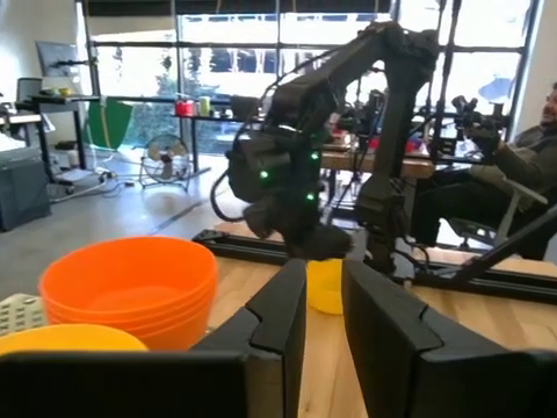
Estimate the camera's range to the person. Give it in metres.

1.86 m

Could you check which is nearer to the camera, the spot at (102,273) or the spot at (57,117)?

the spot at (102,273)

